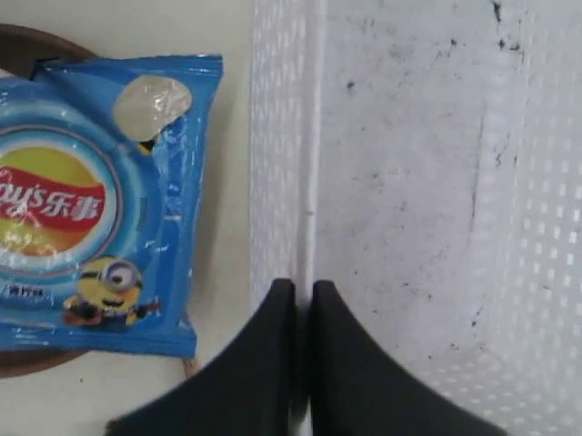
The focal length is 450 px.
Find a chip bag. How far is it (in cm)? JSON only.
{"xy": [104, 135], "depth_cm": 18.1}
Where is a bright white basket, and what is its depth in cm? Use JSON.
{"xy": [416, 150], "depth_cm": 24.0}
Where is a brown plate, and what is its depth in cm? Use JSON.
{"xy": [23, 44], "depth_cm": 20.4}
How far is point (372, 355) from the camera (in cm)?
8.0
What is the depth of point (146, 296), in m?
0.187
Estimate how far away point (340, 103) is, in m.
0.222
